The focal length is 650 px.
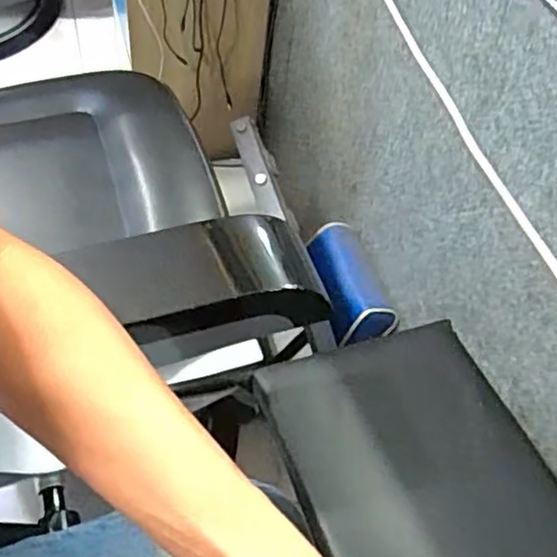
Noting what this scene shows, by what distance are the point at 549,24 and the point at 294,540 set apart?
1.600 feet

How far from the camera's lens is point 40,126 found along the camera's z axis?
32.52 inches

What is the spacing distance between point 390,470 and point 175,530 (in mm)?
263

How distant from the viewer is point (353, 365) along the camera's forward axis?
654 mm

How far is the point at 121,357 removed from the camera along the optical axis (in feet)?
1.258

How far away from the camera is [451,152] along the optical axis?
0.809 metres

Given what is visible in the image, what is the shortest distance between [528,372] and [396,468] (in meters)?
0.252

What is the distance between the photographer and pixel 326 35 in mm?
1065

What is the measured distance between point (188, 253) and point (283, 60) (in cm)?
88.8

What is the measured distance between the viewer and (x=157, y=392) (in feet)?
1.256

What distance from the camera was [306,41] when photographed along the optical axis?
1.163m

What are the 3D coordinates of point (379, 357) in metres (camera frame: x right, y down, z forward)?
(0.092, 0.071, 0.661)

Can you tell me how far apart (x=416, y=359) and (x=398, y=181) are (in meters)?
0.359

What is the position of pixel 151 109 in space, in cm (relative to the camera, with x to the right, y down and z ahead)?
(-16.3, -21.8, 80.6)

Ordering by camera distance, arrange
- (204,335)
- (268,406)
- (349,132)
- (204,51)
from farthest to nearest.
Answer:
(204,51)
(349,132)
(268,406)
(204,335)

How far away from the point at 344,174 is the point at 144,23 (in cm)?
44.5

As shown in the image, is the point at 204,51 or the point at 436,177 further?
the point at 204,51

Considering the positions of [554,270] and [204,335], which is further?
[554,270]

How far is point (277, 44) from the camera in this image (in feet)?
4.246

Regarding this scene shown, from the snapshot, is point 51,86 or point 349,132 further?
point 349,132

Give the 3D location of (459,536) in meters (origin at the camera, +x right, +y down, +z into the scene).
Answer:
(0.131, 0.190, 0.558)

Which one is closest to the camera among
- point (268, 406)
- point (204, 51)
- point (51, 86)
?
point (268, 406)

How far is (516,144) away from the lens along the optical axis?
2.236ft
